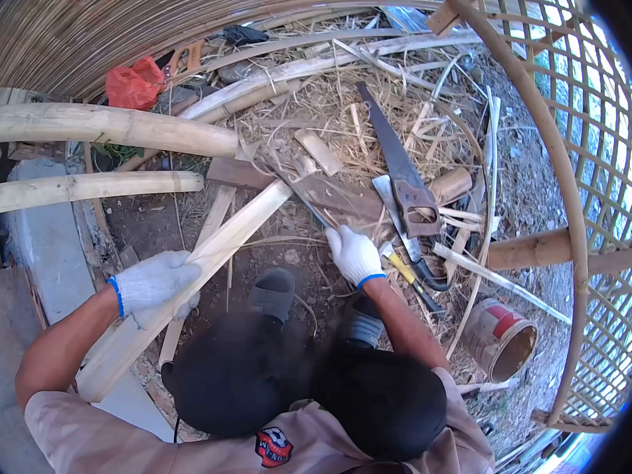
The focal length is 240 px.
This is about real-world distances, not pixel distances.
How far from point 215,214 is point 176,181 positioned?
12.8 cm

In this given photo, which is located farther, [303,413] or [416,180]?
[416,180]

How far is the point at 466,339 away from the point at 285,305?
0.519 metres

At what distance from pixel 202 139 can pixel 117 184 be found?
0.226 m

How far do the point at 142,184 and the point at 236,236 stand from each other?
0.243 m

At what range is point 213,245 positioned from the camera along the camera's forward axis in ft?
1.213

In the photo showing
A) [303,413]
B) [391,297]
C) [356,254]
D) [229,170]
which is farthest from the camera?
[229,170]

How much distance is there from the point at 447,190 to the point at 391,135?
186mm

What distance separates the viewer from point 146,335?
0.803 ft

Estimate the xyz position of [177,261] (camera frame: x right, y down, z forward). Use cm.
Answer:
(-19.4, 3.6, 30.3)

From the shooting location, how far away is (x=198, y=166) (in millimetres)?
558

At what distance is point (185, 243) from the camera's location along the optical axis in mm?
555

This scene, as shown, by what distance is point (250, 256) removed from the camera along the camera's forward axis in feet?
1.961

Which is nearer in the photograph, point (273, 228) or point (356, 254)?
point (356, 254)

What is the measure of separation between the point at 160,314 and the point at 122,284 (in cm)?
7.3

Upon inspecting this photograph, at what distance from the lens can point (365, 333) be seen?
0.537 meters

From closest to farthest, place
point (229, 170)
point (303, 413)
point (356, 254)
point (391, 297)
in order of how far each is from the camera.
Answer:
point (303, 413) < point (391, 297) < point (356, 254) < point (229, 170)

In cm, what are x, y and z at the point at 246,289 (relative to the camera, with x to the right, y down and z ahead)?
(-17.4, 13.3, 58.9)

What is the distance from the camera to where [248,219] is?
1.409 feet

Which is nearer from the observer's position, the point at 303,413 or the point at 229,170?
the point at 303,413

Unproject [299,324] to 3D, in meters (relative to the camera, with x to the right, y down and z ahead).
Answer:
(-0.039, 0.223, 0.590)

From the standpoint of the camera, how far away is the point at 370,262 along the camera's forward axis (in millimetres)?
474

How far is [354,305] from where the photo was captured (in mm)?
566
